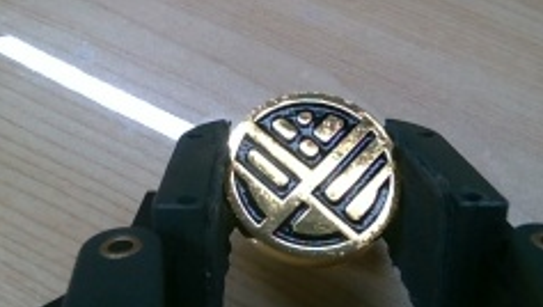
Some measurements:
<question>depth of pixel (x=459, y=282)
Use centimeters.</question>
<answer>7.2 cm.</answer>
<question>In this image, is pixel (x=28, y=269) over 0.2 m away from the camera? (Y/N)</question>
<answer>N</answer>
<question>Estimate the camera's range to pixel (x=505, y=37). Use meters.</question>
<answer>Looks like 0.143 m.</answer>
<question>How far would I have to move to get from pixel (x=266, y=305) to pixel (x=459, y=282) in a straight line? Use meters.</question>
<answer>Best guess: 0.052 m.</answer>
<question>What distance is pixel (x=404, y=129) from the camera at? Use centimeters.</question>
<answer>Looks like 9.1 cm.</answer>
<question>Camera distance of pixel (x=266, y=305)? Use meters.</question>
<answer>Around 0.114 m.</answer>
